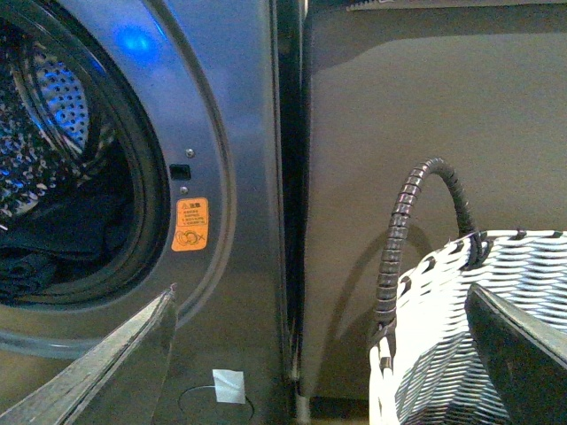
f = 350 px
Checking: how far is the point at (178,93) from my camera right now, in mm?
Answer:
Estimated at 280 mm.
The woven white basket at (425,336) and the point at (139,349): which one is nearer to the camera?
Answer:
It's the point at (139,349).
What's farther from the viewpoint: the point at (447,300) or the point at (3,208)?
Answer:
The point at (3,208) is the more distant one.
